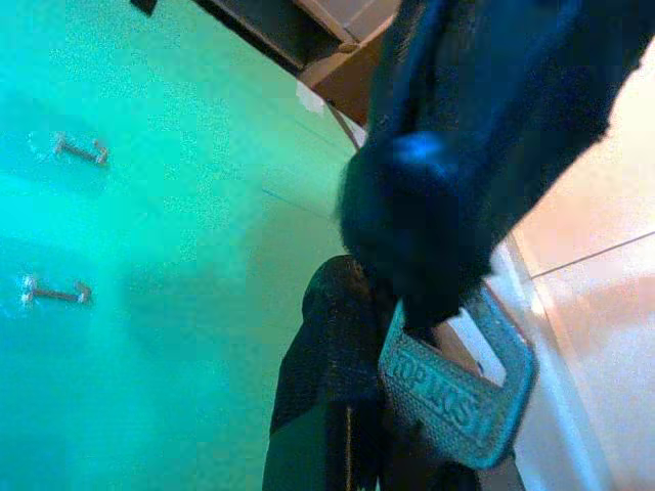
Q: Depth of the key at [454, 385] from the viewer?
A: about 57 mm
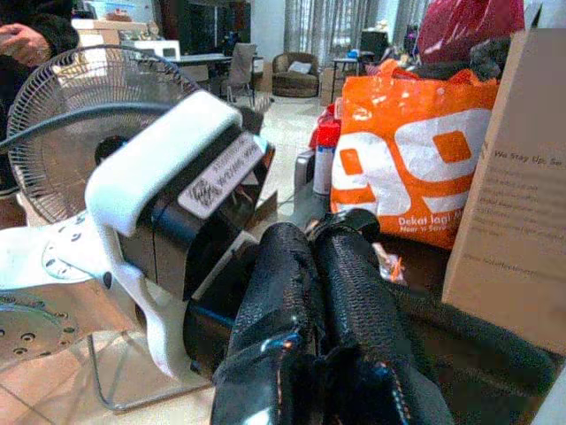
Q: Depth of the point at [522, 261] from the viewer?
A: about 473 mm
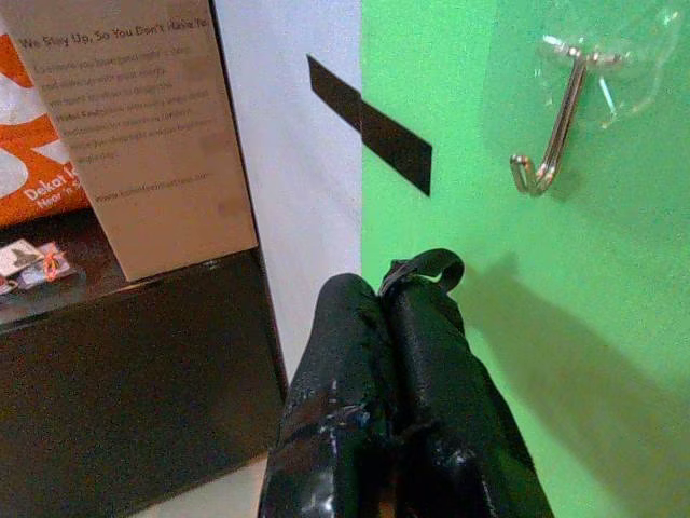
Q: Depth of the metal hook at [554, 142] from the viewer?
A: about 86 mm
